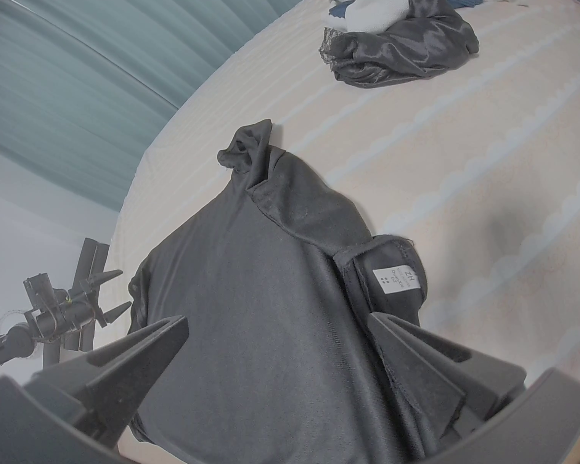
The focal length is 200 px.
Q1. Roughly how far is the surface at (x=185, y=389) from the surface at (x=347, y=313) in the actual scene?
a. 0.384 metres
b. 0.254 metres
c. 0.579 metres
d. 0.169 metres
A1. b

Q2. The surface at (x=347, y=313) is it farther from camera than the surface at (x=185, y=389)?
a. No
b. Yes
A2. a

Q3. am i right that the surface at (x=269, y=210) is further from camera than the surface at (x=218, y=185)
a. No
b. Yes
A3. a

